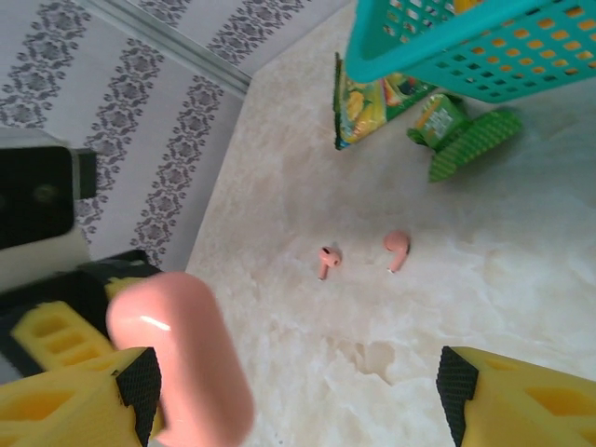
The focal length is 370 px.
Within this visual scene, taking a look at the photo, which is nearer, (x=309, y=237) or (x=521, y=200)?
(x=521, y=200)

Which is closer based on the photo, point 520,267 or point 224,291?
point 520,267

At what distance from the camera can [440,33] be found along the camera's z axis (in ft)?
0.55

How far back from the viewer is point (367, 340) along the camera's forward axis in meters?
0.28

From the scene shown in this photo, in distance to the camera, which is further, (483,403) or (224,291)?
(224,291)

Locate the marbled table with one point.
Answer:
(521, 280)

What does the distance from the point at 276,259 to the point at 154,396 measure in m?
0.34

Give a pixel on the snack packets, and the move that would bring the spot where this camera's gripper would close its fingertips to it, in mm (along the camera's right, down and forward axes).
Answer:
(377,103), offset (73, -150, 246)

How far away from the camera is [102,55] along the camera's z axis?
667 mm

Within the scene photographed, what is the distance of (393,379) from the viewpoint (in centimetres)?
25.0

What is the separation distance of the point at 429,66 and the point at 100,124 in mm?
647

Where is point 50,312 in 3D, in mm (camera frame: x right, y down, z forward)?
(-91, 31, 133)

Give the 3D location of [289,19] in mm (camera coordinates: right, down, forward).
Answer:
(-14, -331, 577)

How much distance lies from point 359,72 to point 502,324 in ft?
0.55

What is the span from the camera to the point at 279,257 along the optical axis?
43.1 centimetres

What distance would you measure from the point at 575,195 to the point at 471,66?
0.297ft

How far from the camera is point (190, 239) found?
0.77 metres

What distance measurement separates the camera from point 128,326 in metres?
0.11

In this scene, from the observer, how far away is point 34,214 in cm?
14.3
